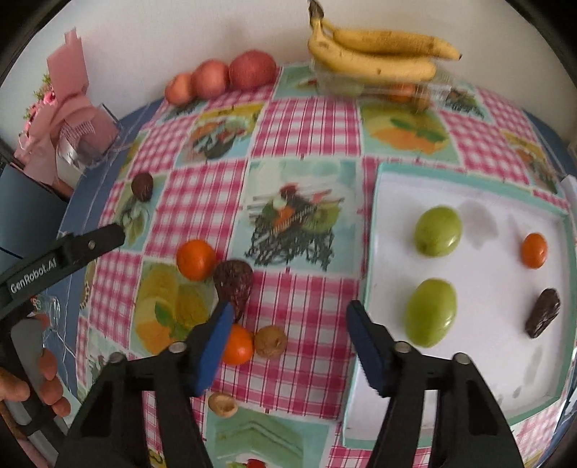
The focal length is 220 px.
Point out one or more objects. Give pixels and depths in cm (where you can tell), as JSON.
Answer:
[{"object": "dark date", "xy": [543, 312]}, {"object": "white tray", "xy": [479, 345]}, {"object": "dark fruit", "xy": [233, 284], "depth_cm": 16.3}]

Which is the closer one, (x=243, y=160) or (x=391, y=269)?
(x=391, y=269)

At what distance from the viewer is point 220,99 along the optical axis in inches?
11.84

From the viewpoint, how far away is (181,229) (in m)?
0.22

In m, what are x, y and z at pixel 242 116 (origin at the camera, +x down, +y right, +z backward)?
(-0.180, -0.061, -0.260)

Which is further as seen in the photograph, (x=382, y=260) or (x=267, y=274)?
(x=267, y=274)

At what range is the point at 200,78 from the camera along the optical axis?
262mm

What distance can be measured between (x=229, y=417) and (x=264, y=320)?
10.1 centimetres

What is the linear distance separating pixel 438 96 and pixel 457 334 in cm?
25.4

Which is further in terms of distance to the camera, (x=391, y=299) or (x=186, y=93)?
(x=186, y=93)

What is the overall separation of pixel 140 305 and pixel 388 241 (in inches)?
10.39

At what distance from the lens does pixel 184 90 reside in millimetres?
292

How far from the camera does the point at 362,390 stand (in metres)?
0.14

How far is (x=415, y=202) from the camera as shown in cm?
17.1

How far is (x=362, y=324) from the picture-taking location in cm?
9.0

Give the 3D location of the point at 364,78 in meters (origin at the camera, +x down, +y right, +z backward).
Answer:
(-0.184, 0.083, -0.178)

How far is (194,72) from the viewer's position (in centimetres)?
26.4

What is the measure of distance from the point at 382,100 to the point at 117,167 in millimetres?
468
